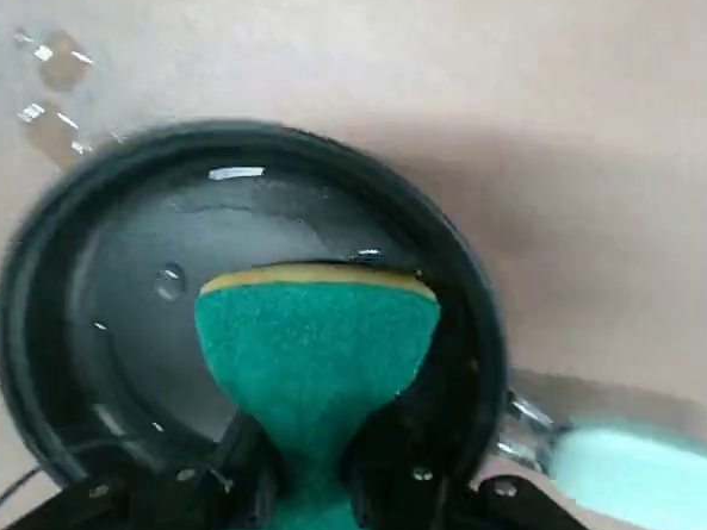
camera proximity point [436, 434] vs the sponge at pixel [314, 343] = The sponge at pixel [314, 343].
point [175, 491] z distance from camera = 4 in.
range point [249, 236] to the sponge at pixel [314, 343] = 2 in.
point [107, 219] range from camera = 6 in.
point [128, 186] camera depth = 6 in.
